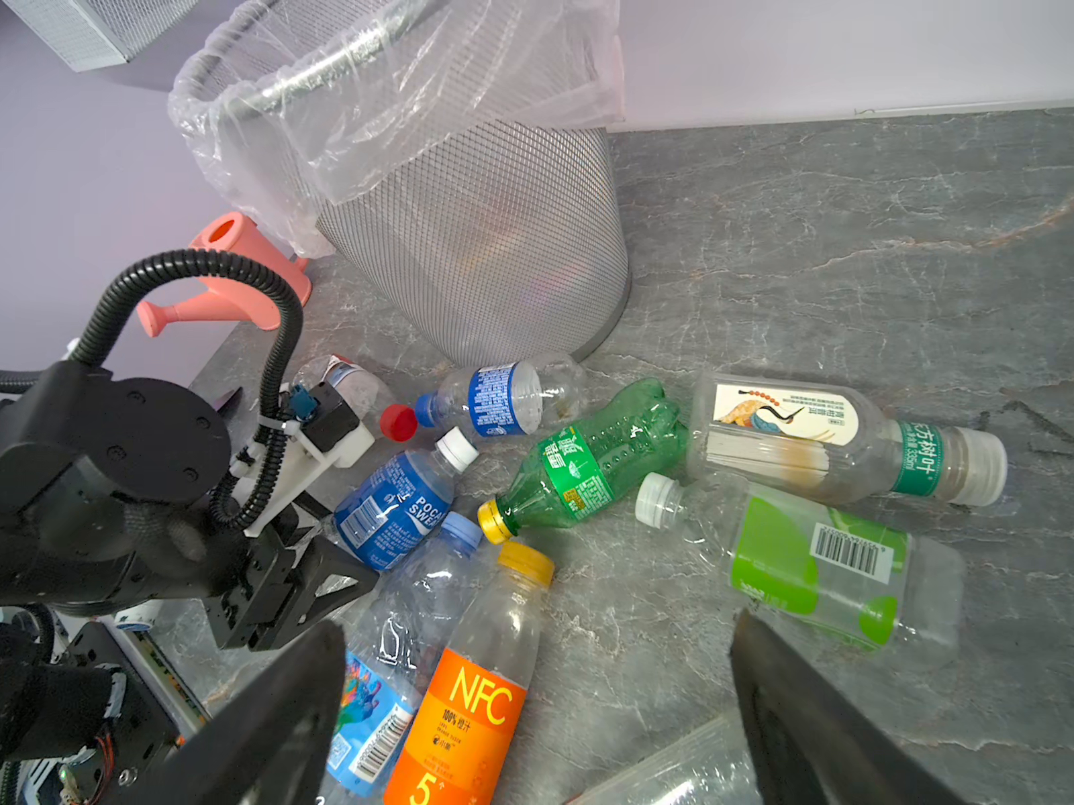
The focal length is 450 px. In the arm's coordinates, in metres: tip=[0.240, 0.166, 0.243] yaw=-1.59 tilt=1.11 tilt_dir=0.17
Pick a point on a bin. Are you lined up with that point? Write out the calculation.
Bin: at (480, 237)
Where the gripper would land if it went straight down: (669, 693)
Offset right in the image ≈ -0.060 m
Offset up in the image ≈ 0.229 m
Image right, in the arm's axes = (cos(yaw), sin(yaw)) = (cos(-1.59), sin(-1.59)) = (-0.019, -1.000)
Image up, in the arm's axes = (-sin(yaw), cos(yaw)) = (1.000, -0.019)
Move = offset right × image right + offset up × image up = -0.060 × (-0.019, -1.000) + 0.229 × (1.000, -0.019) = (0.230, 0.056) m
Goal = tip + move = (0.240, 0.166) + (0.230, 0.056) = (0.470, 0.222) m
Distance to move = √(0.230² + 0.056²) = 0.237 m
Lined up (within 0.02 m)? 0.237 ≥ 0.02, so no
